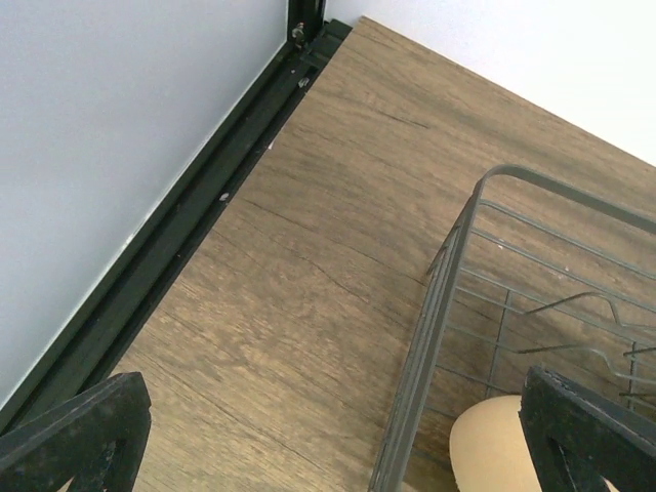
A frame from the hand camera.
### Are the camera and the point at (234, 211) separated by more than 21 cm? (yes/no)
Yes

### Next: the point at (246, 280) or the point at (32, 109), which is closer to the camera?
The point at (32, 109)

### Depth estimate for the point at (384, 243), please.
32.7 cm

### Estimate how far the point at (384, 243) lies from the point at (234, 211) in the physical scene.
12.3 cm

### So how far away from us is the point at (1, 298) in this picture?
24.6 cm

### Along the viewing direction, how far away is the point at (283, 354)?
28.7 cm

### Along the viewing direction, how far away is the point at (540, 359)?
31.3 cm

